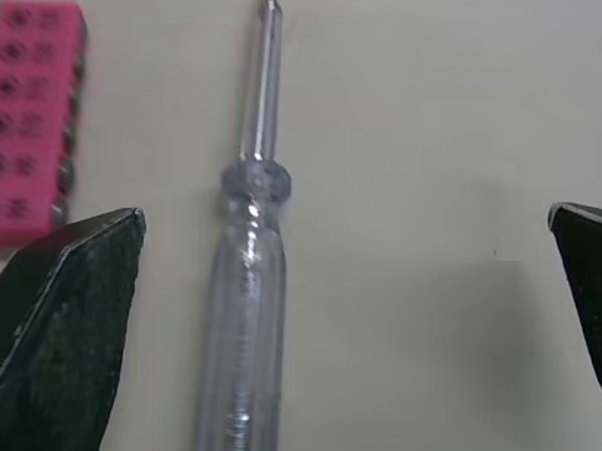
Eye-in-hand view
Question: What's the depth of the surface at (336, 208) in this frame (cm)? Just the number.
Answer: 10.9

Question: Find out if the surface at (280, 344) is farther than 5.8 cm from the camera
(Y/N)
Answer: Y

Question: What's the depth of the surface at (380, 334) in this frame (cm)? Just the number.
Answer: 10.1

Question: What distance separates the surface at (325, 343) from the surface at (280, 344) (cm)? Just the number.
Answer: 0.9

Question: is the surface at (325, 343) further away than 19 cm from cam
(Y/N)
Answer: N

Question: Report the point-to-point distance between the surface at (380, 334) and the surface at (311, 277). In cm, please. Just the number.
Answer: 1.6

